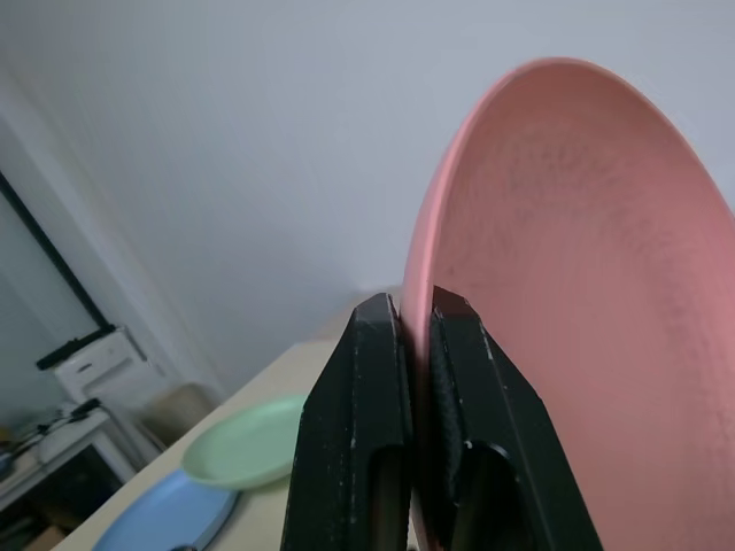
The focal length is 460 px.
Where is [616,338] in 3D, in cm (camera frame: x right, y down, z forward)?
(9.3, 2.3, 16.5)

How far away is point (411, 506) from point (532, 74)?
11.6cm

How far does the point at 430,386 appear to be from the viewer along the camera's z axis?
0.073m

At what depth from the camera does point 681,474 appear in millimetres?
156

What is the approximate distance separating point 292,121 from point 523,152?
0.766 m

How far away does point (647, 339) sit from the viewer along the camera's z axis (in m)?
0.174

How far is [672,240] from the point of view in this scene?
0.181 m

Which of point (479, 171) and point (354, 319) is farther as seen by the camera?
point (479, 171)

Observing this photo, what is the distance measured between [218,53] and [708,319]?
2.970ft

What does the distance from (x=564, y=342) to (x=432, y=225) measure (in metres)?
0.091

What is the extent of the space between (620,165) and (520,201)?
2.29 inches

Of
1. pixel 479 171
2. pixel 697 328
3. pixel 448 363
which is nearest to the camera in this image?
pixel 448 363

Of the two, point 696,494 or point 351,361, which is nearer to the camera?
point 351,361

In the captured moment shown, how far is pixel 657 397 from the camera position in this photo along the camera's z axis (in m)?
0.169

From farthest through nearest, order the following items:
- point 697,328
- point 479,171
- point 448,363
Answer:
point 697,328, point 479,171, point 448,363

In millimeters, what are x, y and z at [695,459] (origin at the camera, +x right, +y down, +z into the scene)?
(120, 66, 161)

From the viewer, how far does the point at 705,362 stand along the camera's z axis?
0.589 ft

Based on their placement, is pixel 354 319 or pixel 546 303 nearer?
pixel 354 319

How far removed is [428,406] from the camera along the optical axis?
0.073m

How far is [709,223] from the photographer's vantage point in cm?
18.1

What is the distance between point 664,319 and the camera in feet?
0.593

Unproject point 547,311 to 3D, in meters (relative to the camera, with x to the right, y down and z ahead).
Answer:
(0.059, 0.012, 0.145)

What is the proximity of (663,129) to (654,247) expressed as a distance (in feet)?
0.149
